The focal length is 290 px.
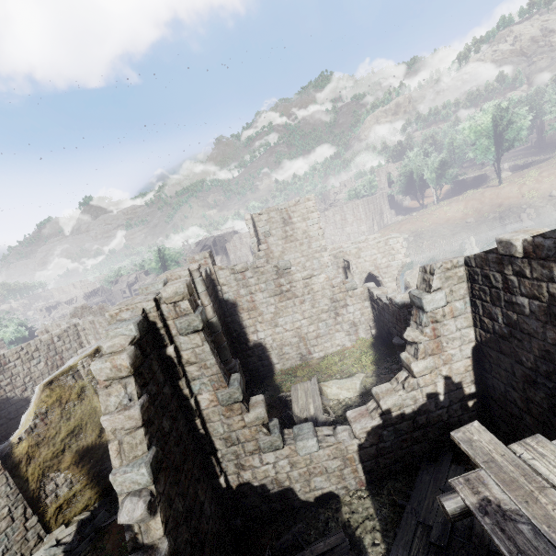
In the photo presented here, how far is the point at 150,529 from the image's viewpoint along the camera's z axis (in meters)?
5.51

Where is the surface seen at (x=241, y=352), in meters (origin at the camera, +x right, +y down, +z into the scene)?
(-2.24, 4.56, 17.78)

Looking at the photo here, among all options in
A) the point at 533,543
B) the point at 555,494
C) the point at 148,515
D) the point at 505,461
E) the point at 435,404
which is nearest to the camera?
the point at 533,543

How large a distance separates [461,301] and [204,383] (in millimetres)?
7830

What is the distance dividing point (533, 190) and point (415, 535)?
172 ft

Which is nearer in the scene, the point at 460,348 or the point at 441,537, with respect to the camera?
the point at 441,537

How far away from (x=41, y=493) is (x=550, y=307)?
1755 cm

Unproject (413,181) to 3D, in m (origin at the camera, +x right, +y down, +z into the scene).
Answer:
(26.01, -18.48, 57.01)

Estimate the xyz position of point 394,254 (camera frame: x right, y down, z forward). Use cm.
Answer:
(900, -180, 2272)

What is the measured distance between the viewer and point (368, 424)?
352 inches

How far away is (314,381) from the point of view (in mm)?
14224

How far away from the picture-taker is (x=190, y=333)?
8.08 metres

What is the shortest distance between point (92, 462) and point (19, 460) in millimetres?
2822

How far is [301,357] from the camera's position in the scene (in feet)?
60.3

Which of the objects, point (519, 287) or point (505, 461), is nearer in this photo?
point (505, 461)

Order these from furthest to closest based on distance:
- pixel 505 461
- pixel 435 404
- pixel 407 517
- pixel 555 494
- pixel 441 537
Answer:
pixel 435 404, pixel 407 517, pixel 441 537, pixel 505 461, pixel 555 494

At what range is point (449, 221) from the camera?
4704 cm

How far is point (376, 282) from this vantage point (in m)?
26.5

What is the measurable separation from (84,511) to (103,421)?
35.3 ft

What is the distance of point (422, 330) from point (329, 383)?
7.30 m

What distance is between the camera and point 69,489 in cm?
1205

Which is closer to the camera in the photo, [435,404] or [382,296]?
[435,404]

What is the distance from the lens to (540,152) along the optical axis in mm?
68060
